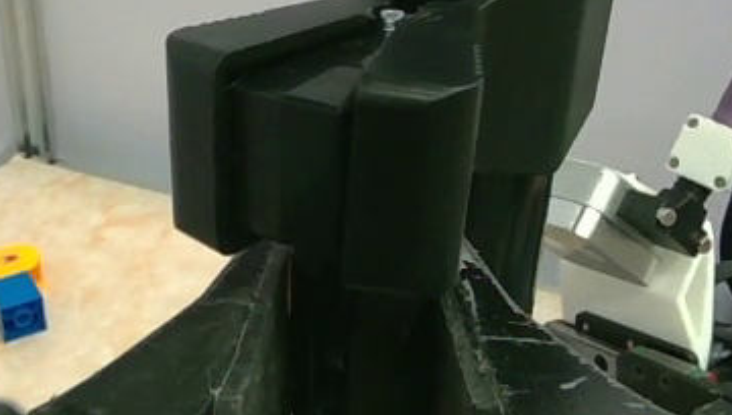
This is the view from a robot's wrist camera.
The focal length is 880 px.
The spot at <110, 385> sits 8.4 centimetres from the camera.
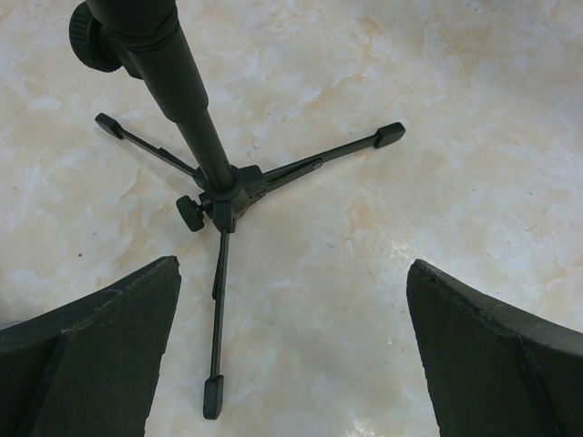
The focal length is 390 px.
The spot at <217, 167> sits 19.1 centimetres from the camera.
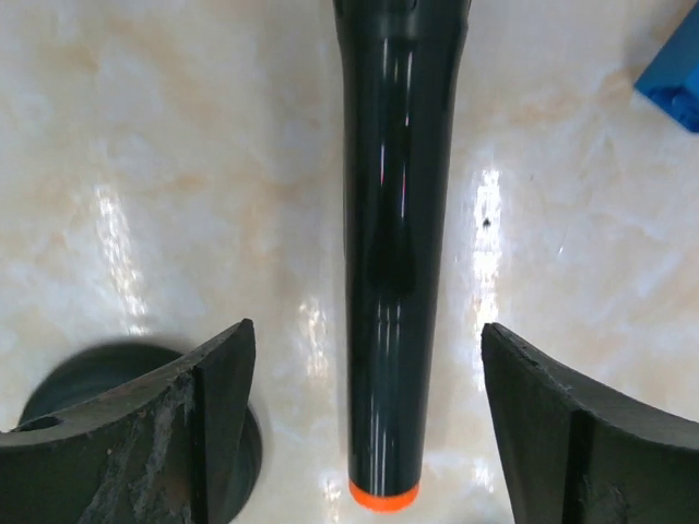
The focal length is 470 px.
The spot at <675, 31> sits 16.5 centimetres from the camera.
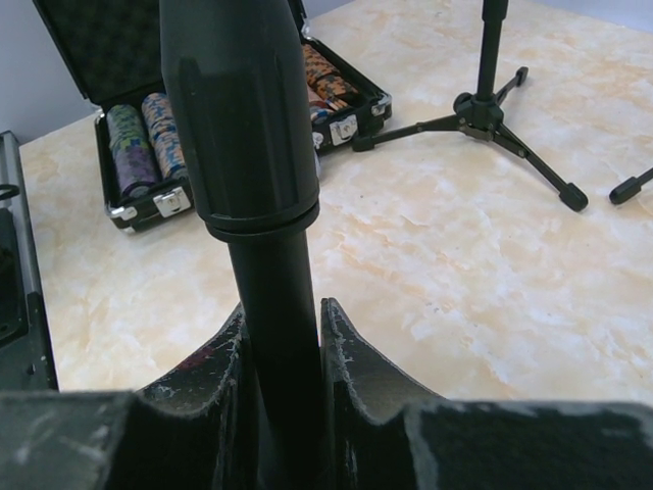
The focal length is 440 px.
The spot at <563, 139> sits 42.2 centimetres from the camera.
